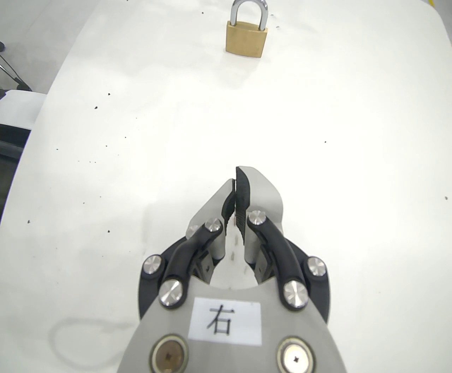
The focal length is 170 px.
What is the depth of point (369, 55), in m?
0.219
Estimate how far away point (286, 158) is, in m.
0.178
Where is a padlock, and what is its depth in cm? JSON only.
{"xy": [247, 38], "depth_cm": 18.5}
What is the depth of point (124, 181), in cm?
16.4
